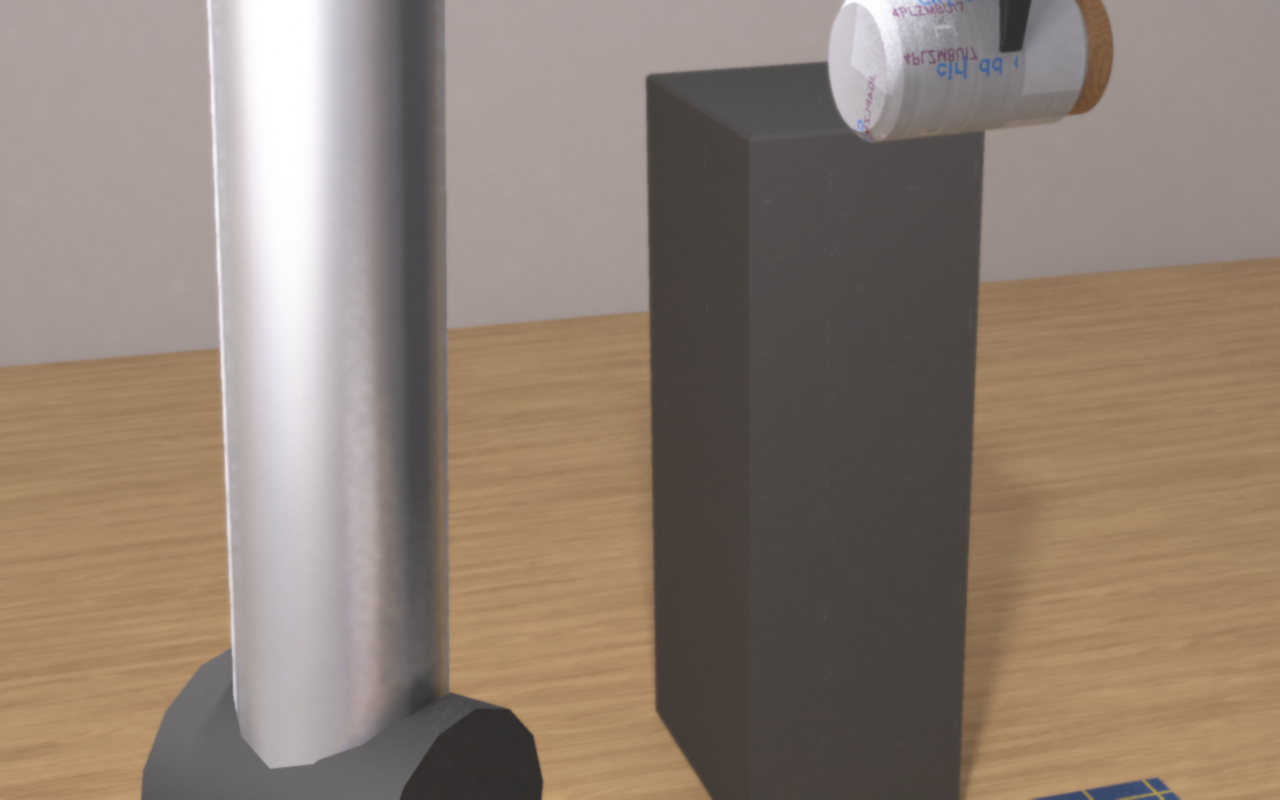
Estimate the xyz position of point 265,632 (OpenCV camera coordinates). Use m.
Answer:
(-0.119, 0.074, 0.669)

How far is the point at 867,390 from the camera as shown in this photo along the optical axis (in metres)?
2.064

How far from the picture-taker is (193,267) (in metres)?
3.833

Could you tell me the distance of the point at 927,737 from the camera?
87.22 inches

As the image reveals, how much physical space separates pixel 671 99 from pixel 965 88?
3.758ft

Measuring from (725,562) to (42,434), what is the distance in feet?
5.552

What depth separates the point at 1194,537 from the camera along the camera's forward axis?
2.983 m

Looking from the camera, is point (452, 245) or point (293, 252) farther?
point (452, 245)

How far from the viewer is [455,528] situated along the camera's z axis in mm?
3060

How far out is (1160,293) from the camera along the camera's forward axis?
412.3 centimetres

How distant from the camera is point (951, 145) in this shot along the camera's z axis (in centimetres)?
200.6

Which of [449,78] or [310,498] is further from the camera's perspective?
[449,78]

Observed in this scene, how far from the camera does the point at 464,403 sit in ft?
11.738

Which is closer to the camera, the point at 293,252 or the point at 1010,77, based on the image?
the point at 293,252

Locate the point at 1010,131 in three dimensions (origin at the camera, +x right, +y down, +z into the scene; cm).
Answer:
(72.9, -52.8, 412.6)

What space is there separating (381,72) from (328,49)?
0.017 metres
